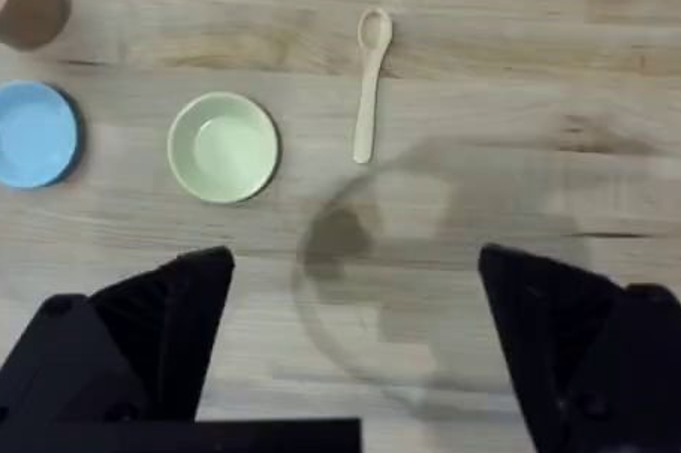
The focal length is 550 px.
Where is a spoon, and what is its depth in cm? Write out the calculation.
Position in the image: (368, 82)
Edge pixels: (370, 161), (376, 8)
Size in the image = sqrt((376 - 370)**2 + (161 - 8)**2) = 153 px
True size ~ 10.8 cm
Distance from the camera = focal length * true size / size in the image = 550 * 10.8 / 153 = 38.8 cm
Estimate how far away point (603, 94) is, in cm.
38.5
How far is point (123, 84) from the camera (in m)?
0.40
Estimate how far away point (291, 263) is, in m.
0.40
